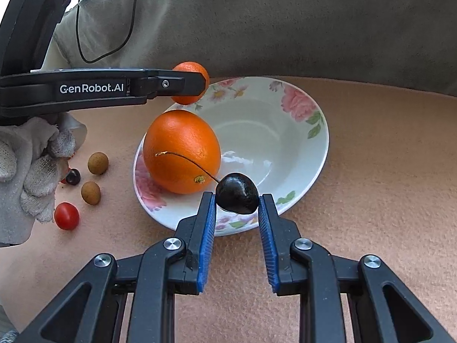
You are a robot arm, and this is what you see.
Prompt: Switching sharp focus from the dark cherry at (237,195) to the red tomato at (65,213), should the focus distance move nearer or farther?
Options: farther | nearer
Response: farther

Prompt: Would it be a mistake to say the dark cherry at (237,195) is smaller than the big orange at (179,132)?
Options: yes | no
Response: no

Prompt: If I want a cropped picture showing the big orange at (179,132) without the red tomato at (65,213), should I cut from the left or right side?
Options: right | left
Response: left

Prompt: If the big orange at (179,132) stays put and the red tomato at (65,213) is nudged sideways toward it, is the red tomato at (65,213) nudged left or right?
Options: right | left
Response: right

